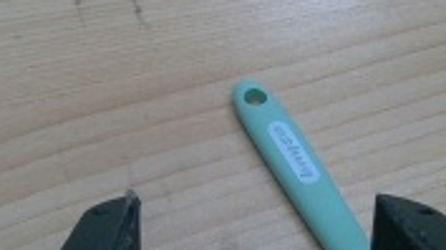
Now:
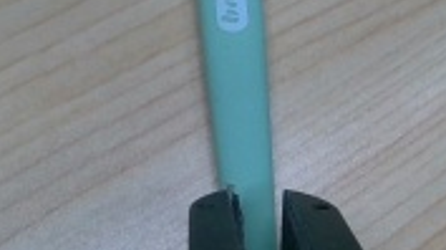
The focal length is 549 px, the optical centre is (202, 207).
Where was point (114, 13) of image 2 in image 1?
[375, 133]
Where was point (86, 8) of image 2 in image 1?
[356, 126]
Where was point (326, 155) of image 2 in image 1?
out of view
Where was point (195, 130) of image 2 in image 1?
hidden
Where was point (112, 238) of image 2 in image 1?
out of view
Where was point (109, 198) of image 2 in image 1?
out of view
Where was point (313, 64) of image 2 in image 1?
out of view
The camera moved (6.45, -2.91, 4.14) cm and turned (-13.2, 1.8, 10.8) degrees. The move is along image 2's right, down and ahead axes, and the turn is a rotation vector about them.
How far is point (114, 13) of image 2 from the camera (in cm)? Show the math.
In image 1: (375, 133)
Lens distortion: small
Without the rotation = (375, 133) rotated by (13.2, -1.8, -10.8) degrees = (337, -33)
Disparity in x = 337 − 114 = 223 px
Pixels from centre = 337 − 202 = 135 px
Depth = (focal length × move right − pixels from centre × move ahead) / disparity = (549 × 6.45 − 135 × 4.14) / 223 = (3541.05 − 558.9) / 223 = 2982.15 / 223 = 13.4 cm
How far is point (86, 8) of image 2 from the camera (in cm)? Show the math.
In image 1: (356, 126)
Lens distortion: small
Without the rotation = (356, 126) rotated by (13.2, -1.8, -10.8) degrees = (316, -37)
Disparity in x = 316 − 86 = 230 px
Pixels from centre = 316 − 202 = 114 px
Depth = (focal length × move right − pixels from centre × move ahead) / disparity = (549 × 6.45 − 114 × 4.14) / 230 = (3541.05 − 471.96) / 230 = 3069.09 / 230 = 13.3 cm
